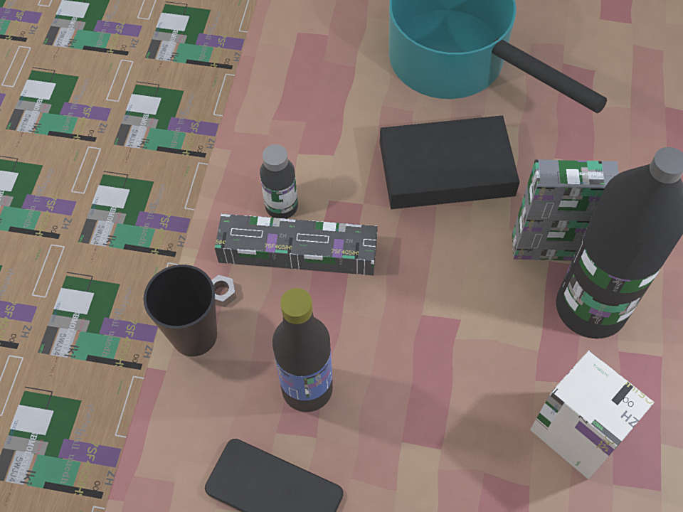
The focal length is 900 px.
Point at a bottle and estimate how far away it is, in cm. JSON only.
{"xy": [624, 246], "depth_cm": 89.6}
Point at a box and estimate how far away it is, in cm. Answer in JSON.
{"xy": [590, 414], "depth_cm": 90.7}
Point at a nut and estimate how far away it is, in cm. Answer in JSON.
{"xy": [227, 296], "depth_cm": 109.5}
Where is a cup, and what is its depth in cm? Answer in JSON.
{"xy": [183, 306], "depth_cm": 107.7}
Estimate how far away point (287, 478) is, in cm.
99.8
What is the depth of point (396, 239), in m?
1.150
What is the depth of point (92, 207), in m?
2.009
